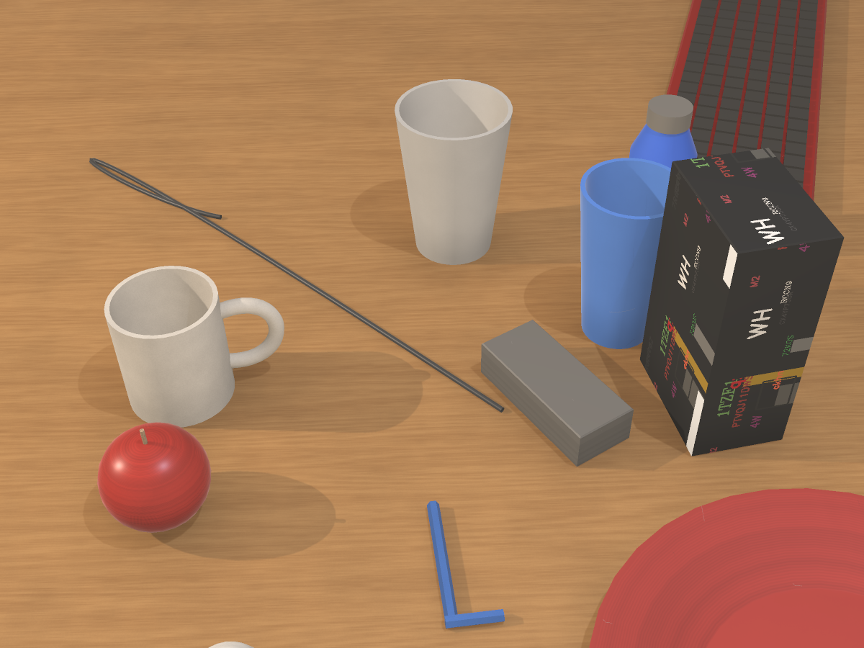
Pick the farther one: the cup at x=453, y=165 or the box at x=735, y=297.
the cup
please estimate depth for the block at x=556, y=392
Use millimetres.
652 mm
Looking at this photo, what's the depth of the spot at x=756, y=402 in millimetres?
626 mm
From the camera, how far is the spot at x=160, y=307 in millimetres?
686 mm
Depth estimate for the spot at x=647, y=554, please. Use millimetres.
571 mm
